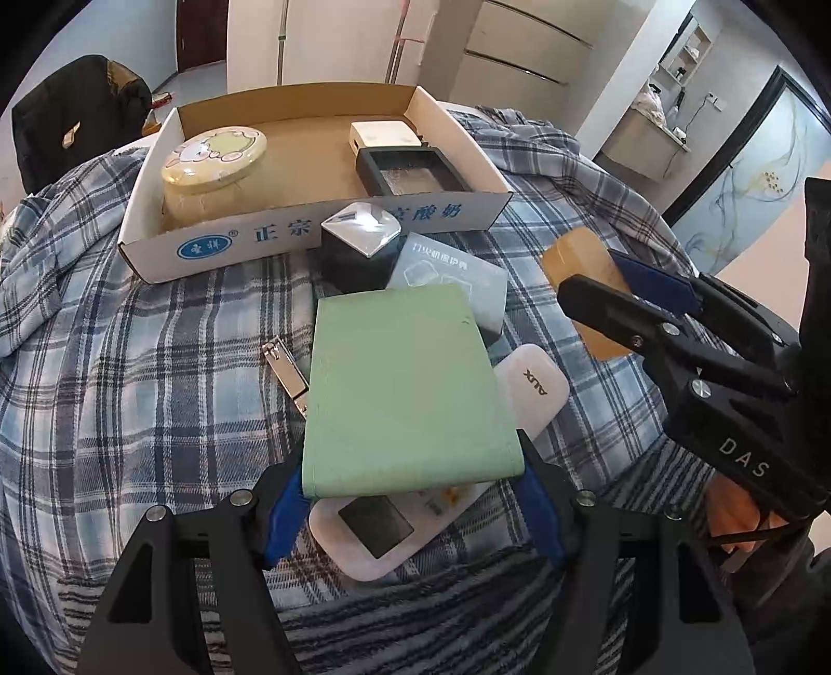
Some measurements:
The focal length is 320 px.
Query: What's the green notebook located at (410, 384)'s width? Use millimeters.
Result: approximately 69 millimeters
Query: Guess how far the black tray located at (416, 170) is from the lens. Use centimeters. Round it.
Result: approximately 23 centimeters
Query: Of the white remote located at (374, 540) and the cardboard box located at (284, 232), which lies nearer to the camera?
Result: the white remote
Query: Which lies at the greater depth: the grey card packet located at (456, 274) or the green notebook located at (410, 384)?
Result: the grey card packet
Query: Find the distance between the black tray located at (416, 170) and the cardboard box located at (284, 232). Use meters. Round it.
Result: approximately 0.13 meters
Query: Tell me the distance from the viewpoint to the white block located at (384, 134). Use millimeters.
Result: approximately 212 millimeters
